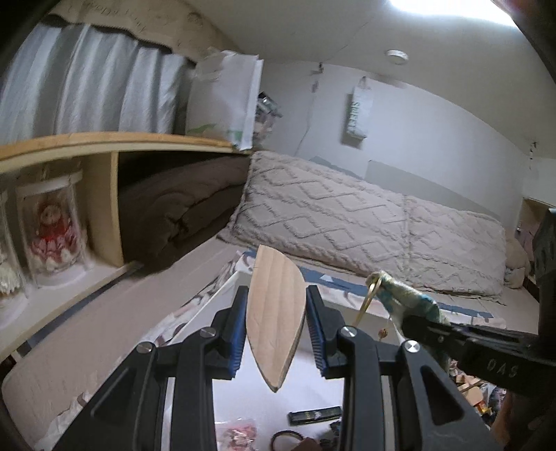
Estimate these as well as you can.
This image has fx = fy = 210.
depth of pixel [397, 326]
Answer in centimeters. 14.0
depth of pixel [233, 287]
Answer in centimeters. 30.4
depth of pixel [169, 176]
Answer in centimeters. 48.4
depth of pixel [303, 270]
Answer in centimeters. 58.5
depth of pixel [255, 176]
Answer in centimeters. 74.0
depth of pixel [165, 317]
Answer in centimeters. 30.1
